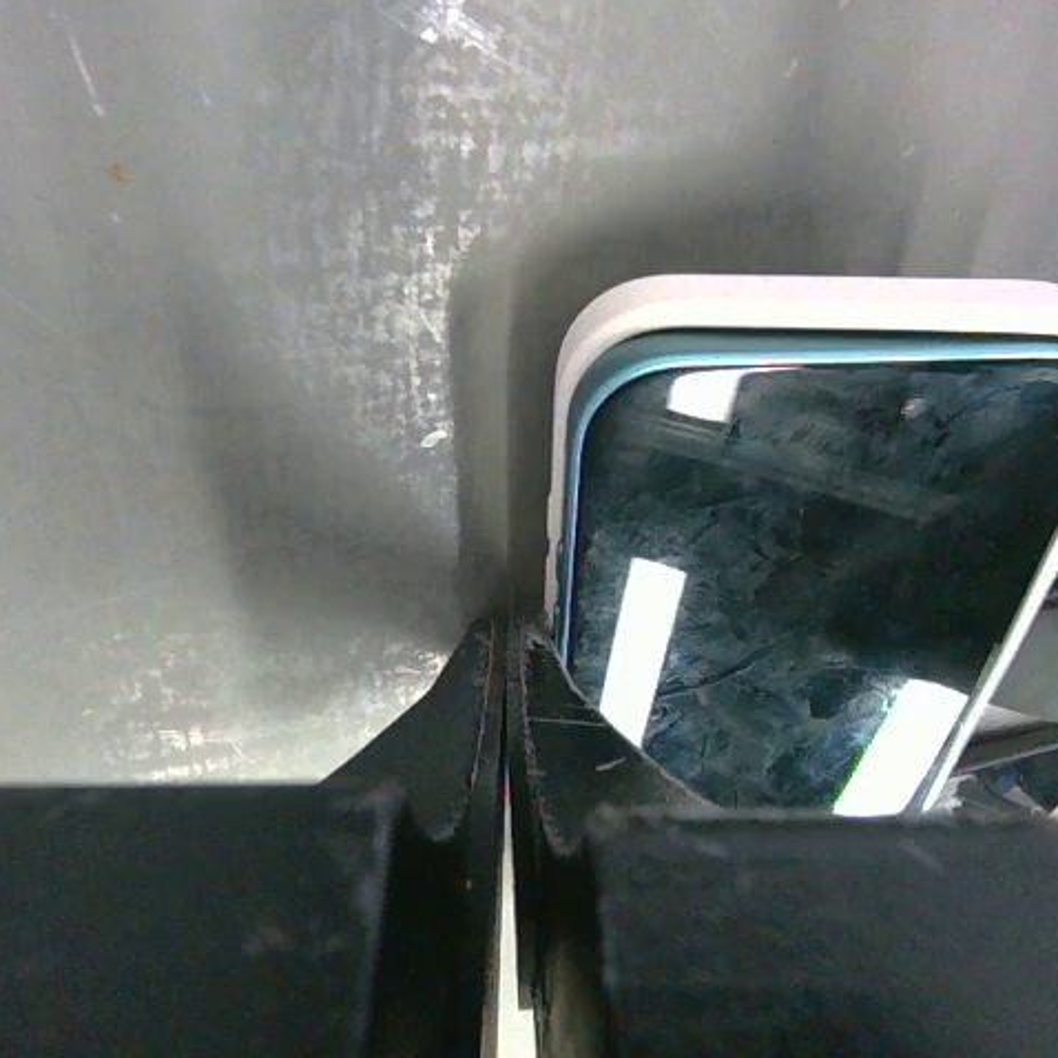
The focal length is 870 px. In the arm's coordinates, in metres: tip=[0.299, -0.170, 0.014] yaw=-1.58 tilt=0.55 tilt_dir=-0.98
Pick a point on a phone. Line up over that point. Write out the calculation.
Phone: pixel (826, 483)
Where the gripper would land: (499, 631)
Gap right in the picture ≈ 0.032 m
Gap up in the picture ≈ 0.039 m
Picture right, in the arm's axes = (cos(yaw), sin(yaw)) = (cos(-1.58), sin(-1.58)) = (-0.009, -1.000)
Picture up, in the arm's axes = (-sin(yaw), cos(yaw)) = (1.000, -0.009)
Move = gap right · picture right + gap up · picture up = 0.032 · (-0.009, -1.000) + 0.039 · (1.000, -0.009) = (0.039, -0.032) m
New position = tip + move = (0.299, -0.170) + (0.039, -0.032) = (0.338, -0.202) m
Length of the move = √(0.039² + (-0.032)²) = 0.050 m
Already lined up (within 0.02 m)? 0.050 ≥ 0.02, so no
